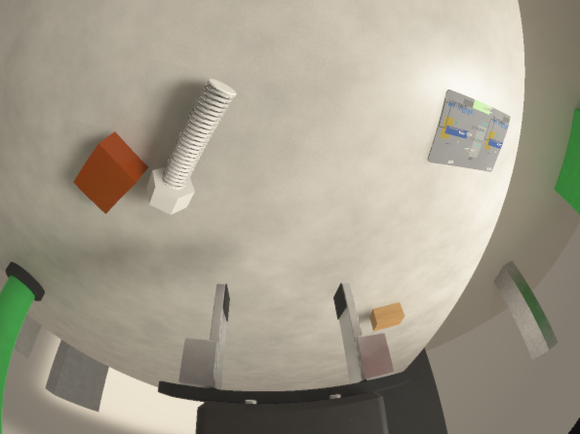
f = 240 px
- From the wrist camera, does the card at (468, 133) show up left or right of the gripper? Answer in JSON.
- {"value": "right"}
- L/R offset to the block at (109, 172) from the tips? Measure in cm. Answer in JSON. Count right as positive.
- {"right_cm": -10.3}
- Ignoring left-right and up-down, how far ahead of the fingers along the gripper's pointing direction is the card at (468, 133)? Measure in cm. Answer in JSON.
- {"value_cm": 5.7}
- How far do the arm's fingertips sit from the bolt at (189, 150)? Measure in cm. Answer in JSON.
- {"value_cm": 9.3}
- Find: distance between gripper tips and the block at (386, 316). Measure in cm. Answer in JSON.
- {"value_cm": 20.4}
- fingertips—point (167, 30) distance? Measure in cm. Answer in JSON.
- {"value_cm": 15.7}
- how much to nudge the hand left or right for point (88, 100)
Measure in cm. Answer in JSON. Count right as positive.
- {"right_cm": -12.1}
